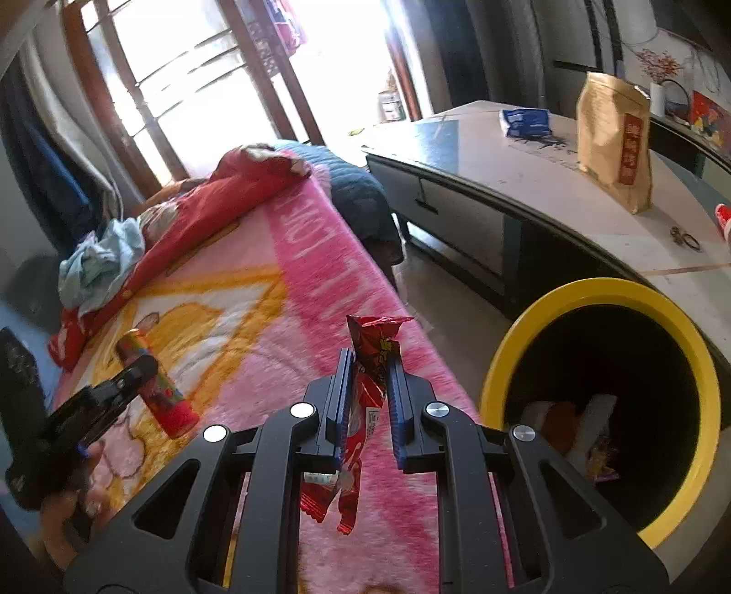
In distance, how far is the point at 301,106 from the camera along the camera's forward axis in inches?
52.36

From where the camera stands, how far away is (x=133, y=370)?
0.480 ft

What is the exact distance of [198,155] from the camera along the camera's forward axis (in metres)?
1.227

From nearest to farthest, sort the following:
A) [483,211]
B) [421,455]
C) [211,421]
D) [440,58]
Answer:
[421,455] < [211,421] < [483,211] < [440,58]

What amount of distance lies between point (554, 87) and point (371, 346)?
7.528 feet

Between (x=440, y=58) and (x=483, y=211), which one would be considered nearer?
(x=483, y=211)

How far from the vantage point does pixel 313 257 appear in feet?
0.931

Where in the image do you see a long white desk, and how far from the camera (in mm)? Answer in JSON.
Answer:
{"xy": [526, 183], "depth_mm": 493}

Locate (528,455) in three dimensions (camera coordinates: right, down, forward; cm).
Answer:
(4.2, 4.2, 5.5)

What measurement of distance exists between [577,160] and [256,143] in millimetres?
748

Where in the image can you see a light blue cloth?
[101, 261]

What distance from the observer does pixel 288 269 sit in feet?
0.930

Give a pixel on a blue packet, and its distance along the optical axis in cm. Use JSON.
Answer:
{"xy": [526, 121], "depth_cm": 62.0}

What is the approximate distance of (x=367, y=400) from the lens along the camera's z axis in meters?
0.111

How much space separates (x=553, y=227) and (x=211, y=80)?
164.9 centimetres

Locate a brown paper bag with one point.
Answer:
[612,142]

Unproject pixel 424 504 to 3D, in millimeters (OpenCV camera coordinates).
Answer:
(31, 112, 115)

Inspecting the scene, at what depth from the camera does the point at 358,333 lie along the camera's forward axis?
0.374ft

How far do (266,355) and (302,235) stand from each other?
0.519 ft

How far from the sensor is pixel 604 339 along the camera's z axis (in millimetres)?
227

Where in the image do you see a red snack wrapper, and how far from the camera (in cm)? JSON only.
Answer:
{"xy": [373, 347], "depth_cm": 11.4}

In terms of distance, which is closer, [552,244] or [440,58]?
[552,244]

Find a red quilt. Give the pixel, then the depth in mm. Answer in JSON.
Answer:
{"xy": [219, 206], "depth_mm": 414}
